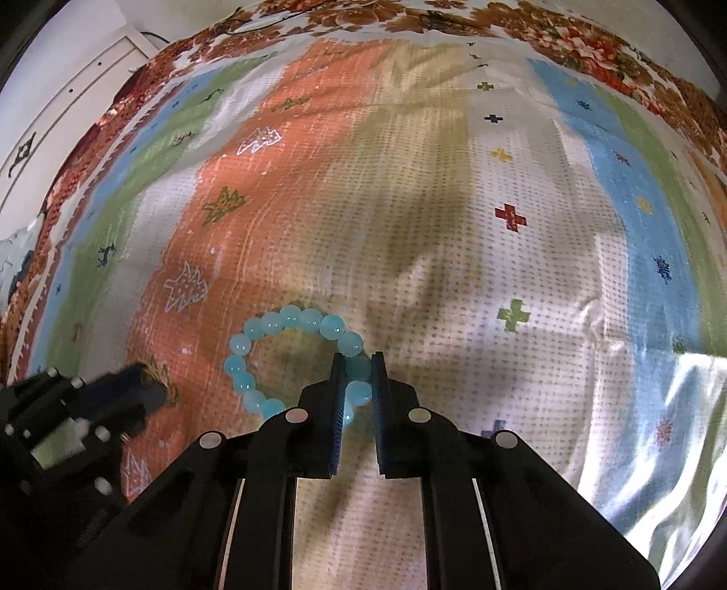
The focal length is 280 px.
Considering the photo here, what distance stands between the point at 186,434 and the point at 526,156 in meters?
0.281

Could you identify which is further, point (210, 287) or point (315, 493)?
point (210, 287)

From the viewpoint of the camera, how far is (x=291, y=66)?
0.849 ft

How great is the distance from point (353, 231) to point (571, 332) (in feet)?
0.419

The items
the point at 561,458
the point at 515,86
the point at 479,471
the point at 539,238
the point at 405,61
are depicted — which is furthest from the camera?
the point at 405,61

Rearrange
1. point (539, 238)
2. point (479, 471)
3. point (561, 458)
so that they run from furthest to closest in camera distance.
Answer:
point (539, 238) → point (561, 458) → point (479, 471)

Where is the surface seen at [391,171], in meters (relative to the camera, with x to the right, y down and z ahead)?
(0.018, -0.080, 0.164)

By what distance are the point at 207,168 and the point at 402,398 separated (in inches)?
9.26

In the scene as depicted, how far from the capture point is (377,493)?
10.1 centimetres

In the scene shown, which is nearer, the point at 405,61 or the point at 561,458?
the point at 561,458

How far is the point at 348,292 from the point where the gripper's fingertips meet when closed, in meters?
0.040

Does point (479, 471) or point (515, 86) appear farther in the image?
point (515, 86)

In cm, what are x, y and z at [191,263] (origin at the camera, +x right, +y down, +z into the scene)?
(-11.6, -2.3, 16.3)

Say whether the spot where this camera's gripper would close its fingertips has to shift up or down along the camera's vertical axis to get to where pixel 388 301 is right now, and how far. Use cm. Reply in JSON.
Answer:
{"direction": "up", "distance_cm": 3.5}

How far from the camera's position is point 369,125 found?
0.618 feet

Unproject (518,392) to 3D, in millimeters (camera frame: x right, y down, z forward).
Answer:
(70, 43, 107)

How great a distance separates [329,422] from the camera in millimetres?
78

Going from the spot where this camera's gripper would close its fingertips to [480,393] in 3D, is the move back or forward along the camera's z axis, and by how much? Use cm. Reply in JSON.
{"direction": "back", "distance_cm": 1.9}

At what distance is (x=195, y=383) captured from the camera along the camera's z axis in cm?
13.1

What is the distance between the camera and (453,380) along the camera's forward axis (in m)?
0.114

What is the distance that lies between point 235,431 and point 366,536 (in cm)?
8.2

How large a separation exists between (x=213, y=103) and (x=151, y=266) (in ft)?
0.803

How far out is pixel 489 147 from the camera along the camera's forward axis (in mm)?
162

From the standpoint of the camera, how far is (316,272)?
143 millimetres

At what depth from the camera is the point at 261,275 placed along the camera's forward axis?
0.149 m

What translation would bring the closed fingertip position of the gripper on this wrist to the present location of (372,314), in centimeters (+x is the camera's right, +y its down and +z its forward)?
(0.4, -2.9, 0.0)

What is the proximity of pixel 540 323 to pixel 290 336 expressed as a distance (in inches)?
4.83
